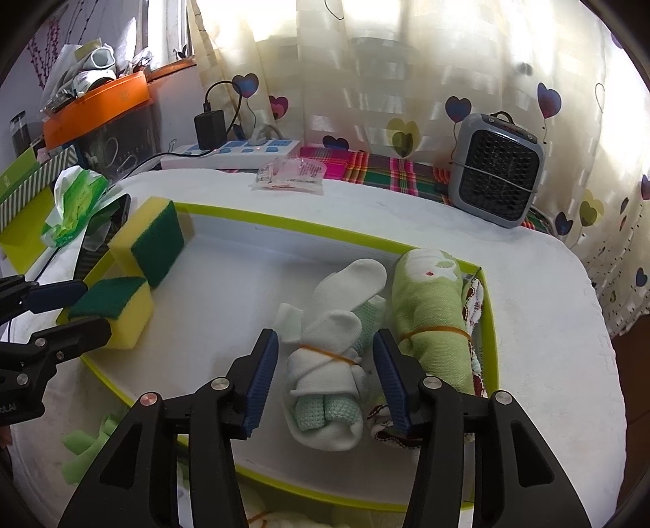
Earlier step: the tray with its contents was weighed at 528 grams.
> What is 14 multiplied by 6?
14 multiplied by 6 is 84.
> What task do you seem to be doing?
Handling rolled cloths in a tray
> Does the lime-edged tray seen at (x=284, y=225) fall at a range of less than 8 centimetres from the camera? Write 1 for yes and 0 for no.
0
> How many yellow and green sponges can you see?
Two sponges
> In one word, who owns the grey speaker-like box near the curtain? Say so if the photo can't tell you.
Unknown
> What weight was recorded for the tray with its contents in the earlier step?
528 grams
